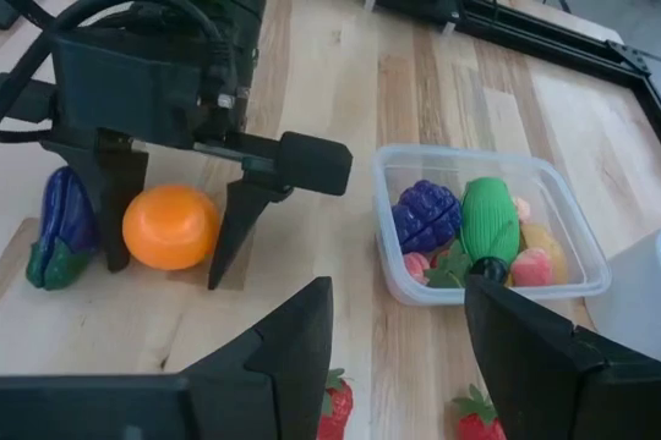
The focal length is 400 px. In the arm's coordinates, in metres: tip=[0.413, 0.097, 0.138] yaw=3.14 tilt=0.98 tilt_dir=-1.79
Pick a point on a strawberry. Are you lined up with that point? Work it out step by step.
Strawberry: at (338, 397)
Where the gripper would land if lowered straight down: (299, 392)
Gap right in the picture ≈ 0.016 m
Gap up in the picture ≈ -0.007 m
Picture right, in the arm's axes = (cos(yaw), sin(yaw)) = (cos(3.14), sin(3.14)) = (-1.000, 0.002)
Picture up, in the arm's axes = (-sin(yaw), cos(yaw)) = (-0.002, -1.000)
Move = gap right · picture right + gap up · picture up = 0.016 · (-1.000, 0.002) + (-0.007) · (-0.002, -1.000) = (-0.016, 0.007) m
Target = tip + move = (0.413, 0.097) + (-0.016, 0.007) = (0.397, 0.104) m
Length of the move = √((-0.016)² + 0.007²) = 0.017 m
Lined up (within 0.02 m)? 0.017 < 0.02, so yes
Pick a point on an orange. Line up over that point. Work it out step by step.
Orange: at (171, 218)
Where the gripper would land if lowered straight down: (299, 392)
Gap right in the picture ≈ -0.086 m
Gap up in the picture ≈ 0.077 m
Picture right, in the arm's axes = (cos(yaw), sin(yaw)) = (cos(3.14), sin(3.14)) = (-1.000, 0.002)
Picture up, in the arm's axes = (-sin(yaw), cos(yaw)) = (-0.002, -1.000)
Move = gap right · picture right + gap up · picture up = -0.086 · (-1.000, 0.002) + 0.077 · (-0.002, -1.000) = (0.086, -0.077) m
Target = tip + move = (0.413, 0.097) + (0.086, -0.077) = (0.499, 0.020) m
Length of the move = √(0.086² + (-0.077)²) = 0.115 m
Lined up to begin with (within 0.02 m)? 0.115 ≥ 0.02, so no
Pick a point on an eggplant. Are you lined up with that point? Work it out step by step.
Eggplant: at (65, 246)
Where the gripper would land if lowered straight down: (299, 392)
Gap right in the picture ≈ -0.136 m
Gap up in the picture ≈ 0.060 m
Picture right, in the arm's axes = (cos(yaw), sin(yaw)) = (cos(3.14), sin(3.14)) = (-1.000, 0.002)
Picture up, in the arm's axes = (-sin(yaw), cos(yaw)) = (-0.002, -1.000)
Move = gap right · picture right + gap up · picture up = -0.136 · (-1.000, 0.002) + 0.060 · (-0.002, -1.000) = (0.136, -0.060) m
Target = tip + move = (0.413, 0.097) + (0.136, -0.060) = (0.549, 0.037) m
Length of the move = √(0.136² + (-0.060)²) = 0.149 m
Lined up (within 0.02 m)? 0.149 ≥ 0.02, so no
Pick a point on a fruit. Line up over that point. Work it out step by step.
Fruit: at (427, 209)
Where the gripper would land if lowered straight down: (299, 392)
Gap right in the picture ≈ 0.072 m
Gap up in the picture ≈ 0.117 m
Picture right, in the arm's axes = (cos(yaw), sin(yaw)) = (cos(3.14), sin(3.14)) = (-1.000, 0.002)
Picture up, in the arm's axes = (-sin(yaw), cos(yaw)) = (-0.002, -1.000)
Move = gap right · picture right + gap up · picture up = 0.072 · (-1.000, 0.002) + 0.117 · (-0.002, -1.000) = (-0.072, -0.117) m
Target = tip + move = (0.413, 0.097) + (-0.072, -0.117) = (0.341, -0.020) m
Length of the move = √((-0.072)² + (-0.117)²) = 0.137 m
Lined up to begin with (within 0.02 m)? 0.137 ≥ 0.02, so no
